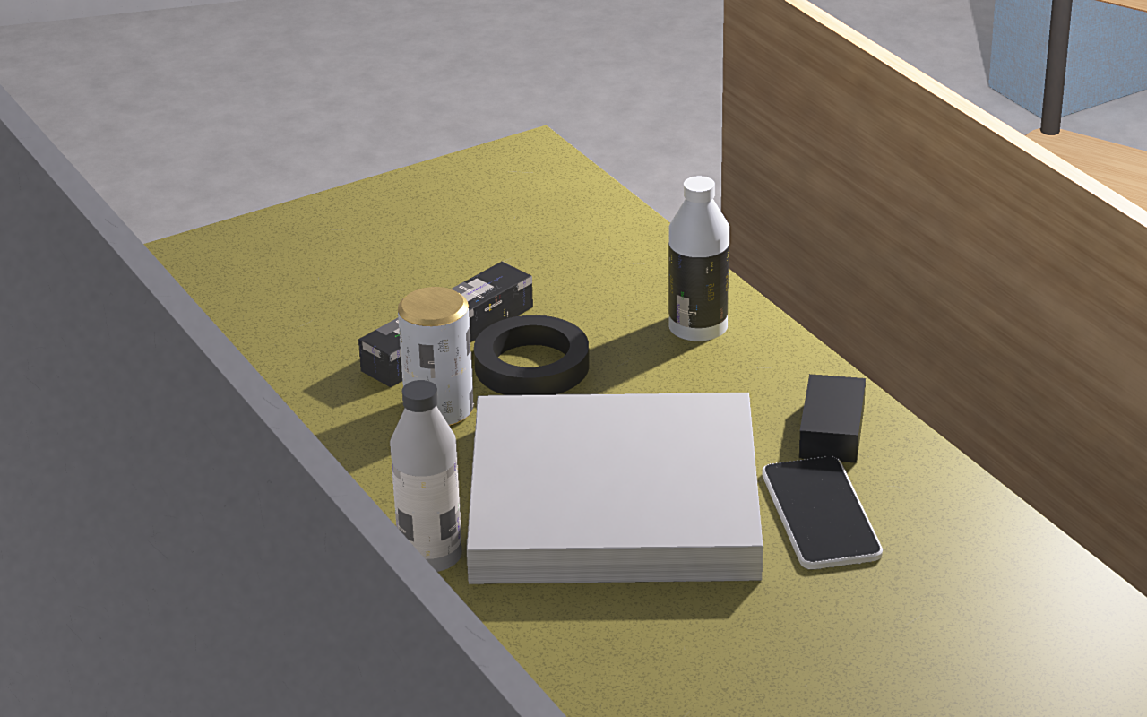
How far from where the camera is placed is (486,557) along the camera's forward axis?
2.159 meters

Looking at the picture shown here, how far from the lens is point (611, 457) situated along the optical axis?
2.264 metres

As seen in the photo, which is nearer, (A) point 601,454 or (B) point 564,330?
(A) point 601,454

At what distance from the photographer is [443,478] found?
2.142m

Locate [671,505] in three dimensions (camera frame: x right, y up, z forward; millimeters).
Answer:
(87, -129, 2202)

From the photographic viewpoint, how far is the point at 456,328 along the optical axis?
7.616 ft

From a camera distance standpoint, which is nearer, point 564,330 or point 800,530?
point 800,530

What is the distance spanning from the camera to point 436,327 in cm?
231.1

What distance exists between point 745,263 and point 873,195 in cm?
32.9

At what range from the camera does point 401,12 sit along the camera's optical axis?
5.072 metres

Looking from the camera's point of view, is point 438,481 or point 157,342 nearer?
point 157,342

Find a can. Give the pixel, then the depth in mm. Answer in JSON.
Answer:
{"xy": [438, 347], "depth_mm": 2323}

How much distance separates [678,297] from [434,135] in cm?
220.9

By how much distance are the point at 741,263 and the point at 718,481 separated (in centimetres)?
90.7

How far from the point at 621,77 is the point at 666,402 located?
2541mm

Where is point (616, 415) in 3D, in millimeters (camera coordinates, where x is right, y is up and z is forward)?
(40, -53, 2320)

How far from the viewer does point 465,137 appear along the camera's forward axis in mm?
4618

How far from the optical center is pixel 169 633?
1907 mm

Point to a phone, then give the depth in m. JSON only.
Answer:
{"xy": [822, 513], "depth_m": 2.237}
